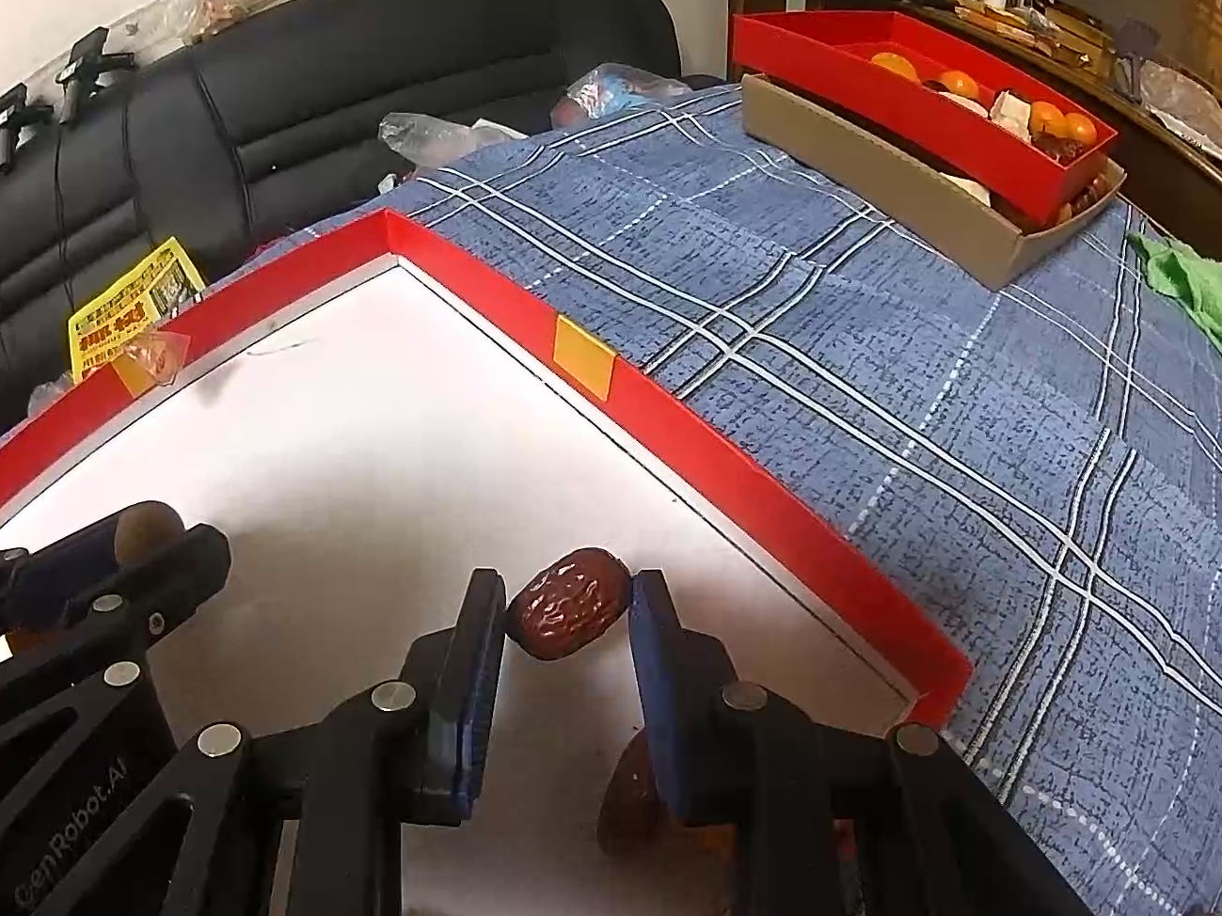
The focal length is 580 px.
gripper aperture needed for the wrinkled dark red date at (579, 595)?
17 millimeters wide.

Tell me the distance from the viewpoint to the blue checked cloth.
Roughly 160 millimeters.

Actual length of the wrinkled dark red date at (579, 595), please.
Roughly 26 millimeters at its longest.

